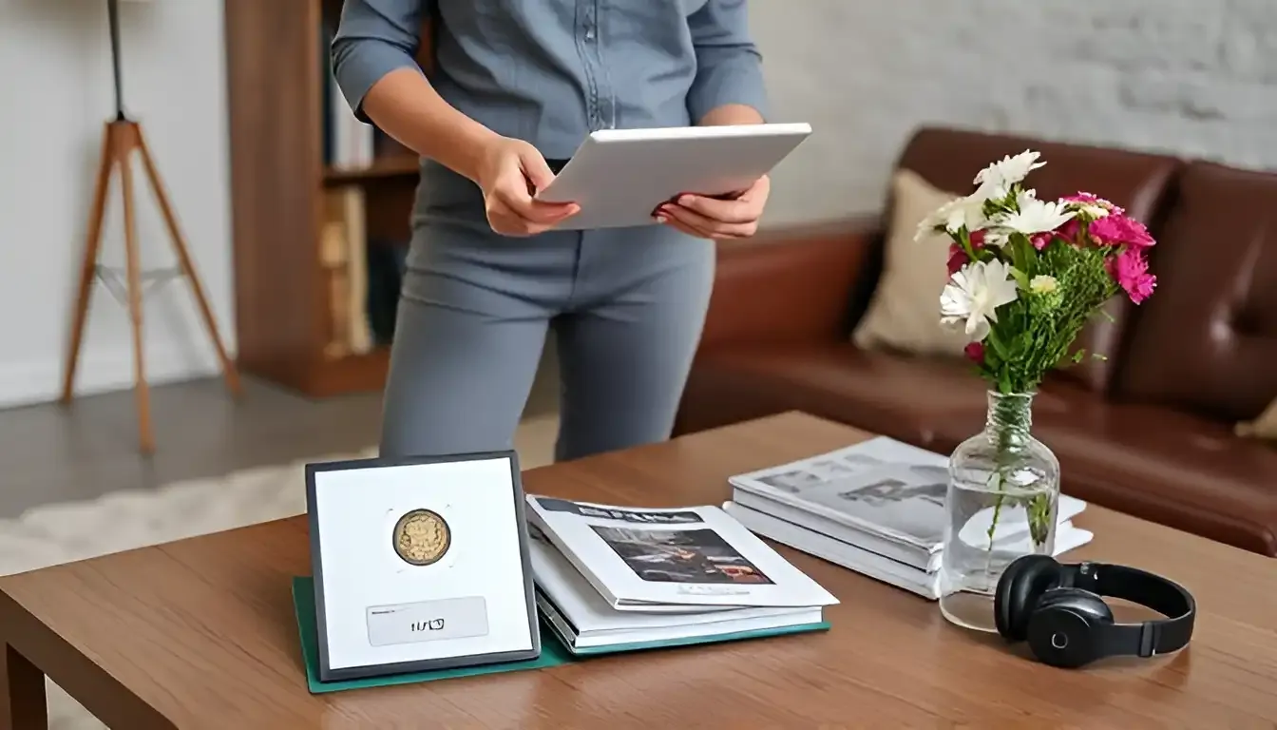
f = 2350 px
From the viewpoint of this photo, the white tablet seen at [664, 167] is two hundred six centimetres away.
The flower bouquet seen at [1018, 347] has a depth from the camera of one hundred eighty-nine centimetres.
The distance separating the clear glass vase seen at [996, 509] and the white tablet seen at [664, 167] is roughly forty-two centimetres.
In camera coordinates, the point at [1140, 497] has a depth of two hundred seventy-one centimetres.
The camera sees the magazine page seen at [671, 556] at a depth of two hundred one centimetres.
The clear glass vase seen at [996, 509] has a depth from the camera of one hundred ninety-six centimetres.
